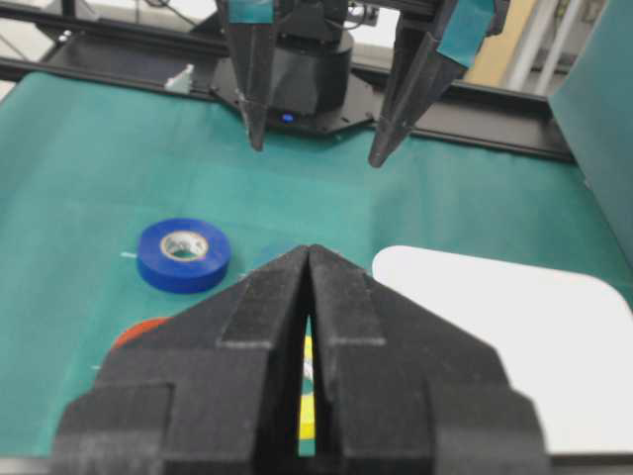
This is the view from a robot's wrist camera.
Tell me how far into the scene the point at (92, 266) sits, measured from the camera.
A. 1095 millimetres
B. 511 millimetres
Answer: B
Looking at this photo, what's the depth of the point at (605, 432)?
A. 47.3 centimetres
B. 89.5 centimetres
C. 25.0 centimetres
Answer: A
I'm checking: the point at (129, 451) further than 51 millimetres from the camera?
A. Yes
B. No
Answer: A
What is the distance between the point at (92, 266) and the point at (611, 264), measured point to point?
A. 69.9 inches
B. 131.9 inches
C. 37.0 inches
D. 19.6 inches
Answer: D
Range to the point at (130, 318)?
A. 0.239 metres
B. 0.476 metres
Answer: B
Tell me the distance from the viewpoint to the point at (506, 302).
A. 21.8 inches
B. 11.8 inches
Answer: A
